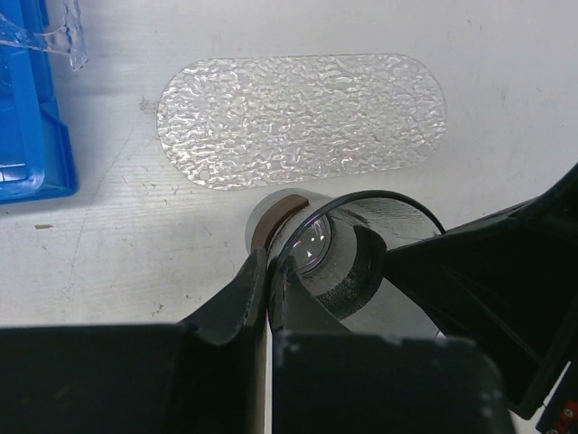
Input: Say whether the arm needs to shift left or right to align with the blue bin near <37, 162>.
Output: Left.
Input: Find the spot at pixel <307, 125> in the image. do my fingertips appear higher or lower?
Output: Lower.
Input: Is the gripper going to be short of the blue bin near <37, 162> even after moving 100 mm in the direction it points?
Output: No.
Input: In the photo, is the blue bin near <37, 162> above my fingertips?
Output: Yes.
